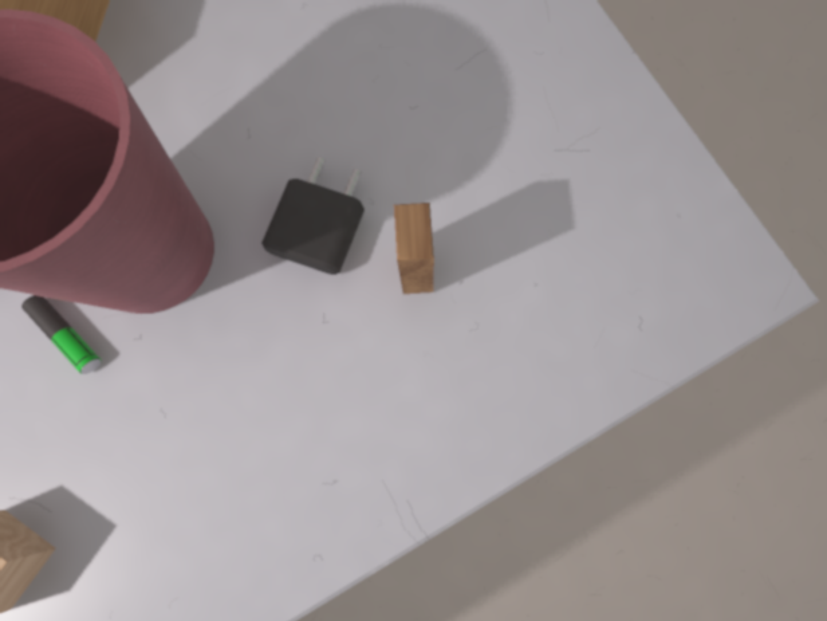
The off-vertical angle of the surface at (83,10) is 0°.
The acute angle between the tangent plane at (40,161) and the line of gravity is 7°.
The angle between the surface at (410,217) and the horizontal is 0°.
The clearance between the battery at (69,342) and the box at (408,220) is 14.3 cm.
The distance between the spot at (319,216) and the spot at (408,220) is 6.0 cm.
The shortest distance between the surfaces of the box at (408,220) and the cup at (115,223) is 8.4 cm.
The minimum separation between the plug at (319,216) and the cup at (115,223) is 2.5 cm.
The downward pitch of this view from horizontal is 77°.
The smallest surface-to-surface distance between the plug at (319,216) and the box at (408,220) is 2.2 cm.
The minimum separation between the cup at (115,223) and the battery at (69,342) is 1.7 cm.
